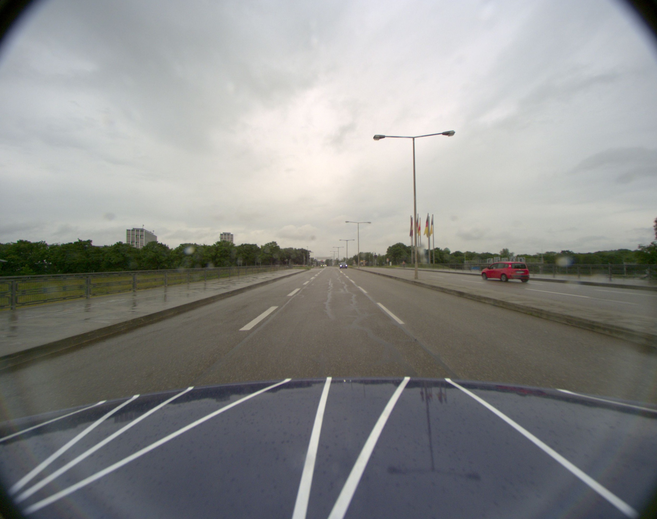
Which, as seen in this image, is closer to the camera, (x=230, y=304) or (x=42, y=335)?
(x=42, y=335)

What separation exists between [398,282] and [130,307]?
15.2m

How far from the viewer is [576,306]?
25.8 ft

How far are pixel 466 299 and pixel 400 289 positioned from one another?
481 cm

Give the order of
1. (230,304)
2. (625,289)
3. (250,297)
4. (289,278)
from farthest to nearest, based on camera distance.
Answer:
(289,278), (625,289), (250,297), (230,304)

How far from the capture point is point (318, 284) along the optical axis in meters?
17.9

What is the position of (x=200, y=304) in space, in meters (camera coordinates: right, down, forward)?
(-5.32, 1.73, 9.46)

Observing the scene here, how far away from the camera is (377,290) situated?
43.3ft

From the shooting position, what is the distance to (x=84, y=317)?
23.1ft

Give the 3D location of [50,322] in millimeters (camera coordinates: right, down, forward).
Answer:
(-7686, 1666, 6339)

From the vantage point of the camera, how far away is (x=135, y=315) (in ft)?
23.4

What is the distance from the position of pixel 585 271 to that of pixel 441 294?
1898 centimetres

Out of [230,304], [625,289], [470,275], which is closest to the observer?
[230,304]

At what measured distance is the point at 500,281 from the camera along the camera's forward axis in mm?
17545

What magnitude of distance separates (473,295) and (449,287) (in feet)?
9.22

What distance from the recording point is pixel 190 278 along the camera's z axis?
1623 centimetres

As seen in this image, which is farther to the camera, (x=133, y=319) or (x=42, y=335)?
(x=133, y=319)

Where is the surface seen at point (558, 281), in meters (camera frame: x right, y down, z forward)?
(17.78, 1.49, 17.91)

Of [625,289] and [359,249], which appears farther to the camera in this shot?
[359,249]

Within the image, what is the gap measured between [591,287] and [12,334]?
26.6 meters

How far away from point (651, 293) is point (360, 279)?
17.5 m

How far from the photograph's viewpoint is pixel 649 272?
51.9 feet

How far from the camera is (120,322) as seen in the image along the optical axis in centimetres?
644
